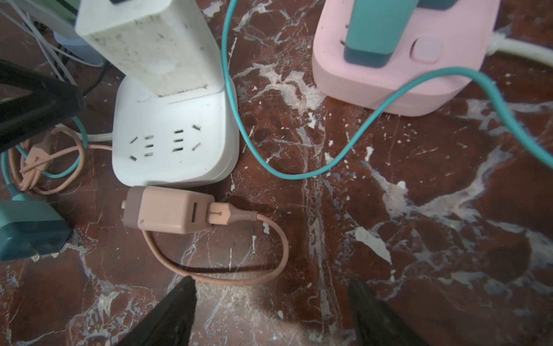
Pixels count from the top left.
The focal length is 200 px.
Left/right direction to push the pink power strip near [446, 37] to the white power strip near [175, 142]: left.
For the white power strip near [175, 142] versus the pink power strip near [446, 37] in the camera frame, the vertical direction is down.
